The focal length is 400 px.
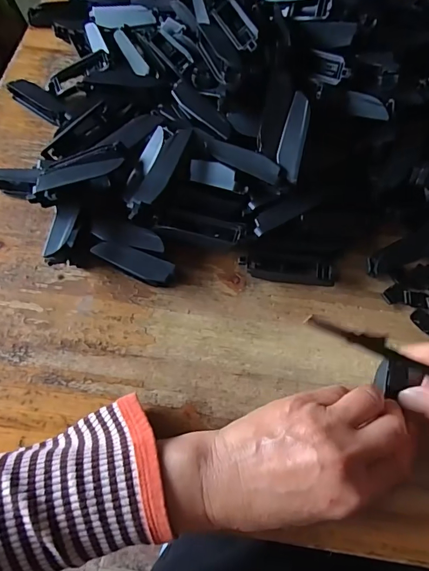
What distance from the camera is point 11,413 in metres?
0.275

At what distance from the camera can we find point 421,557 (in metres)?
0.247

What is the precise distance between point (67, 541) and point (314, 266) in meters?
0.237

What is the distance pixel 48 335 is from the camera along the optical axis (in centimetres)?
29.9

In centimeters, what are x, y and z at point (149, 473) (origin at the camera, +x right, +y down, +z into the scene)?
(-3.5, 10.1, 21.6)

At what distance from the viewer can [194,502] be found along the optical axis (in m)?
0.215

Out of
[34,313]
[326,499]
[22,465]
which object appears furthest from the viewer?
[34,313]

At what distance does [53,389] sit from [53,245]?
0.103 meters

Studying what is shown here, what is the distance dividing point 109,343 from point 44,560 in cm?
13.4

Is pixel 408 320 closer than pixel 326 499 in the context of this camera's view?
No

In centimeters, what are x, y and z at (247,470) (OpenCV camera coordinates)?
(1.8, 9.9, 21.4)

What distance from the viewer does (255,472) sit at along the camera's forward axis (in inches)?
8.37

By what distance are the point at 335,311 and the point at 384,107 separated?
157 mm

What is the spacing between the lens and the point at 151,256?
0.305 metres

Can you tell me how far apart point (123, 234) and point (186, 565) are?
305 mm

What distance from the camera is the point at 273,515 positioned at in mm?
209

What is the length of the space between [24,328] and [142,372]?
97 millimetres

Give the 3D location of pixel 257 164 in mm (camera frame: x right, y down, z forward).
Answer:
(32, -90, 299)

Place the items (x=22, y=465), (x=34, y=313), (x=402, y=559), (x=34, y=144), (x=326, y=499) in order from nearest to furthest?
(x=326, y=499), (x=22, y=465), (x=402, y=559), (x=34, y=313), (x=34, y=144)

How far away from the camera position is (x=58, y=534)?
0.209 metres

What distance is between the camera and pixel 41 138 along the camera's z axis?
377 mm

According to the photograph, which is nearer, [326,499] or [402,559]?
[326,499]

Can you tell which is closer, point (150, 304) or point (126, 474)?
point (126, 474)
